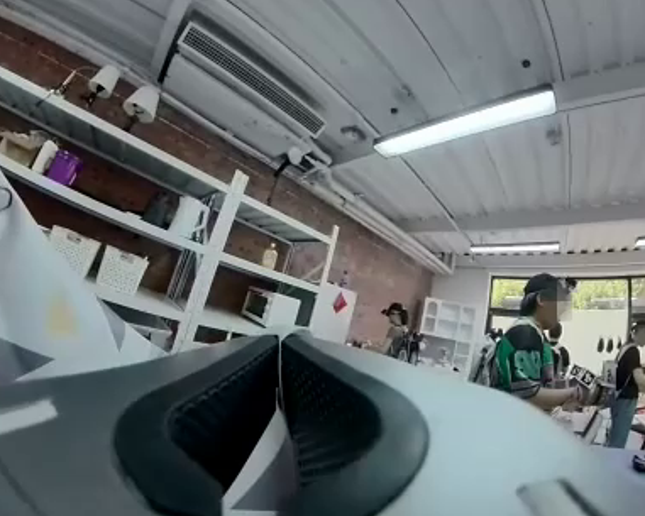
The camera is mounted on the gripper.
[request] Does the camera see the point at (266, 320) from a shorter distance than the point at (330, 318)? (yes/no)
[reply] Yes.
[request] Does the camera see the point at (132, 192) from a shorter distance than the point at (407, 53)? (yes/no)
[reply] No.
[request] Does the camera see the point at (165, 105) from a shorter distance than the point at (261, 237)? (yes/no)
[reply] Yes.
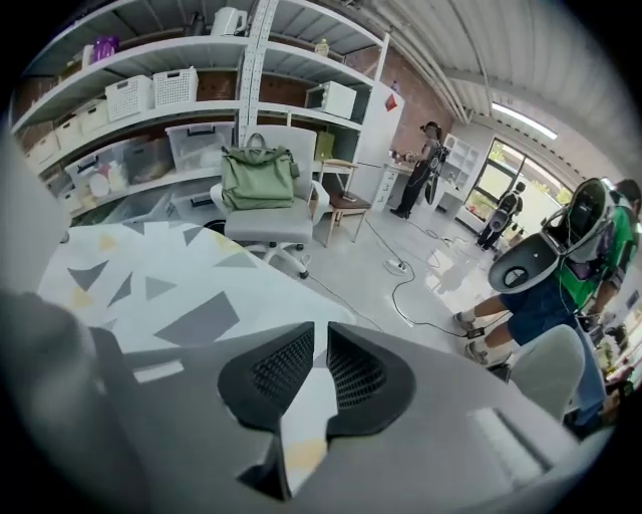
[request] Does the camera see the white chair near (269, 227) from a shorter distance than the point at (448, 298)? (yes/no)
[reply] Yes.
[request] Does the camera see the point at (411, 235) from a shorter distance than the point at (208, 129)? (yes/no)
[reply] No.
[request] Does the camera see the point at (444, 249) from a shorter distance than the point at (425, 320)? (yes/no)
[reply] No.
